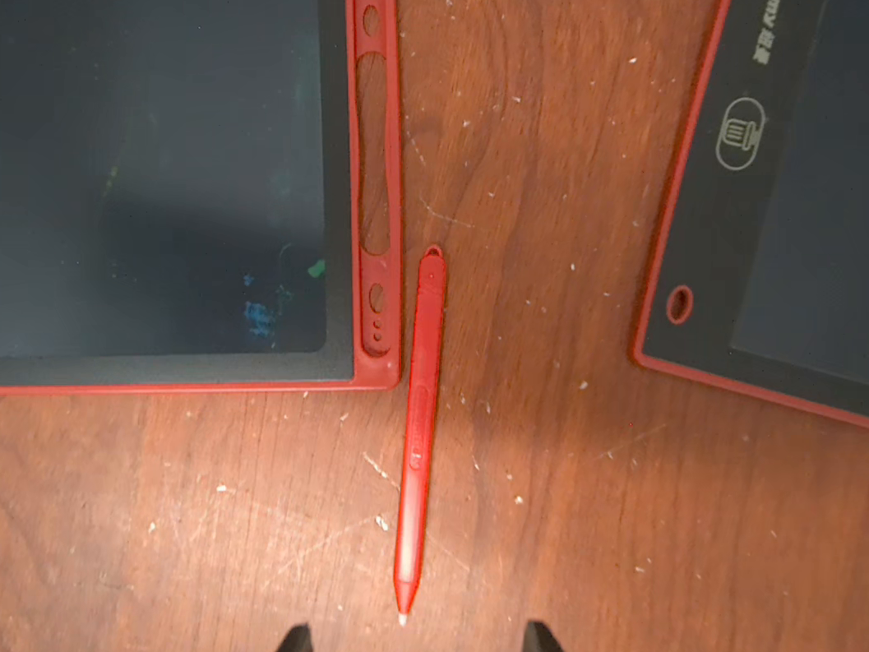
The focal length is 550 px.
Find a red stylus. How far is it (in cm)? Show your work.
Location: (435, 272)
Edge pixels: (404, 622), (434, 245)
Apparent span = √((434 − 404)² + (622 − 245)²) = 378 px
Actual span ≈ 11.8 cm
Depth = focal length × actual span / apparent span = 550 × 11.8 / 378 = 17.2 cm
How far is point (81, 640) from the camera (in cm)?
19.1
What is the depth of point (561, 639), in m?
0.185
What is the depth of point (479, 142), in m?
0.177
